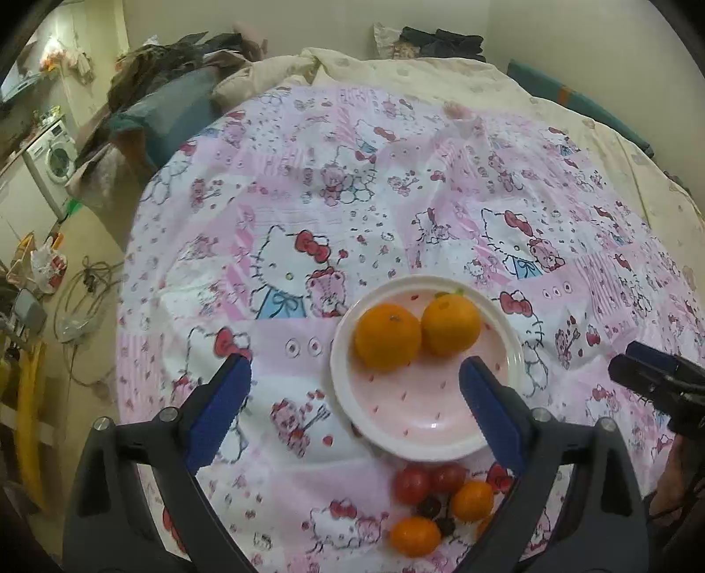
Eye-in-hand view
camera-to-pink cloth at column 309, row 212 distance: 364 millimetres
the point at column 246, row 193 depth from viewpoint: 341 millimetres
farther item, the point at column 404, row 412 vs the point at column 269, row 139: the point at column 269, row 139
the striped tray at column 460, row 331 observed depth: can't see any striped tray
